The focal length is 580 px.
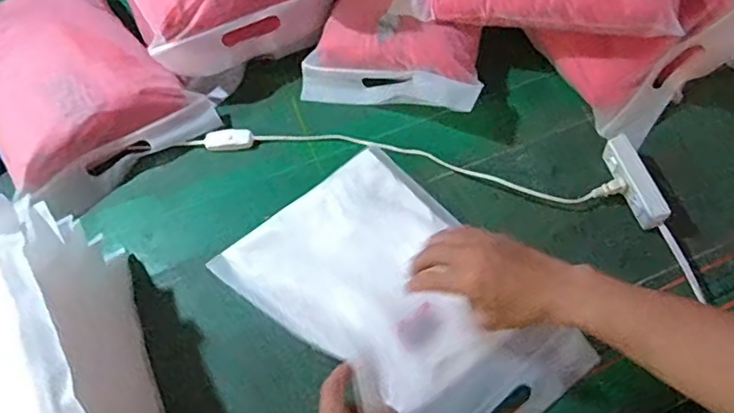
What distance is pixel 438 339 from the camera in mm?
590

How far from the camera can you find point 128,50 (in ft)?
2.448

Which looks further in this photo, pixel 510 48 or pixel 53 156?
pixel 510 48

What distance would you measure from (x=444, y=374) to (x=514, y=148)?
29.8 centimetres

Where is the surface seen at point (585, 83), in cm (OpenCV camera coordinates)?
(27.8, -15.6, 70.9)

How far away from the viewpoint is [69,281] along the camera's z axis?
553 millimetres

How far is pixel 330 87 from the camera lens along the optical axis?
2.510ft

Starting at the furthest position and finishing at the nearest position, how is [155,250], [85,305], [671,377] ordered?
[155,250], [85,305], [671,377]

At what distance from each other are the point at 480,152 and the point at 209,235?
0.342 metres

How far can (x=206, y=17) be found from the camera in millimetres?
714

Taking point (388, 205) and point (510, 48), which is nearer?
point (388, 205)

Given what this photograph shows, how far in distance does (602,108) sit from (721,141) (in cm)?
17.3

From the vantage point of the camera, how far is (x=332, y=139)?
742 millimetres

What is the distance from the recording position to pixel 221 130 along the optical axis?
2.470 ft

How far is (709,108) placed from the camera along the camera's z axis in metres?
0.712

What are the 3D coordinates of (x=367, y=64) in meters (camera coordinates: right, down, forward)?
(0.002, -0.181, 0.739)

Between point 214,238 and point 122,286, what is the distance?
0.356 ft

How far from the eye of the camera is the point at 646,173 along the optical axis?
63.8 cm

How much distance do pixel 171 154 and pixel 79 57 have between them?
14.9cm

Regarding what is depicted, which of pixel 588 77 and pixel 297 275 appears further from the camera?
pixel 588 77

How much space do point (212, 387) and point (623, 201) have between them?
50.5 cm

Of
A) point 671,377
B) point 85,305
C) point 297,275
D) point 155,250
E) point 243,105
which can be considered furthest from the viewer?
point 243,105

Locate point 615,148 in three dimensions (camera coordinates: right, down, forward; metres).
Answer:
(0.296, -0.068, 0.660)
